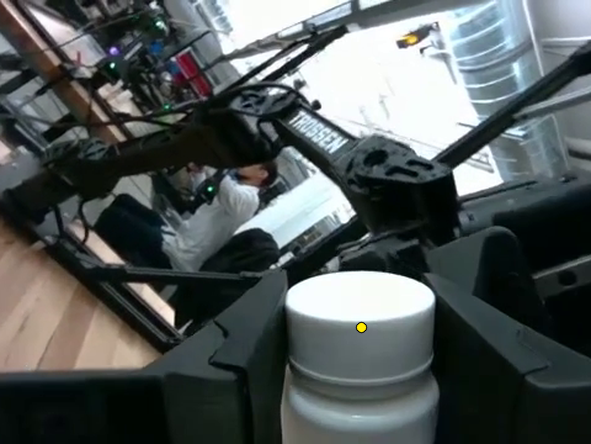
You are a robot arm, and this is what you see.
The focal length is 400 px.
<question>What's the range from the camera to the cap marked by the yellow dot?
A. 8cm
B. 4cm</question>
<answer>A.</answer>
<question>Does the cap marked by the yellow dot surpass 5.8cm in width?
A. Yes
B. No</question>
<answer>B.</answer>
